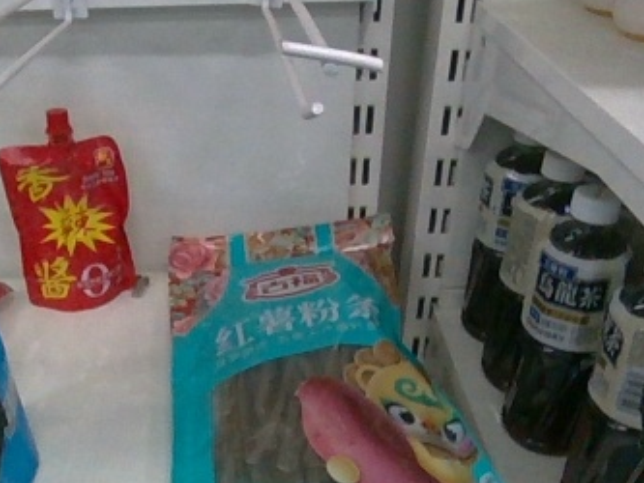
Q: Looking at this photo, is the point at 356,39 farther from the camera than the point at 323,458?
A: yes
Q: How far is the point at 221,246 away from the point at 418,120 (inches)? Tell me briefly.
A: Straight line: 8 inches.
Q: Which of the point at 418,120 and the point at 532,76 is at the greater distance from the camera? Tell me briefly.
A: The point at 418,120.
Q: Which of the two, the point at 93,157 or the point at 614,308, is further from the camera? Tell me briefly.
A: The point at 93,157, by depth.
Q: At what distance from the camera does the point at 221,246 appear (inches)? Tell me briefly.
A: About 27 inches.
